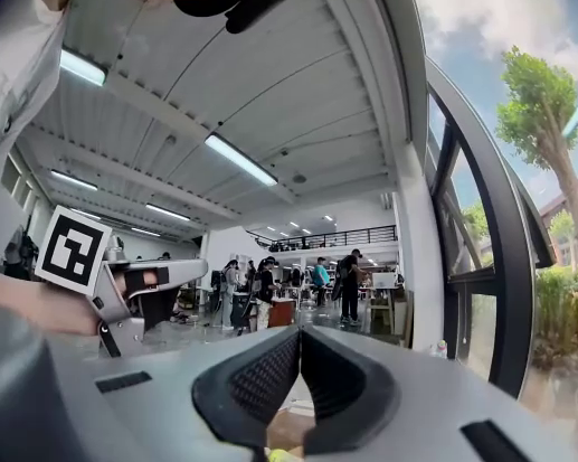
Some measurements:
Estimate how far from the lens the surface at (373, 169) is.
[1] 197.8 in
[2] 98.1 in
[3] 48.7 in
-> [2]
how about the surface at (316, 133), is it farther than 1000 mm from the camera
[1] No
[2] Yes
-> [2]
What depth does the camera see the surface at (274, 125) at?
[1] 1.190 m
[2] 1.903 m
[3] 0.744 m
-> [2]
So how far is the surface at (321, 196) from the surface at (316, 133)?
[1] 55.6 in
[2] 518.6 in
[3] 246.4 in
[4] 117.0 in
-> [1]
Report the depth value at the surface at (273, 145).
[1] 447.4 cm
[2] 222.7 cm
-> [2]
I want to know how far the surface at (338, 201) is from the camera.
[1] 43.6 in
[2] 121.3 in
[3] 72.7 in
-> [2]
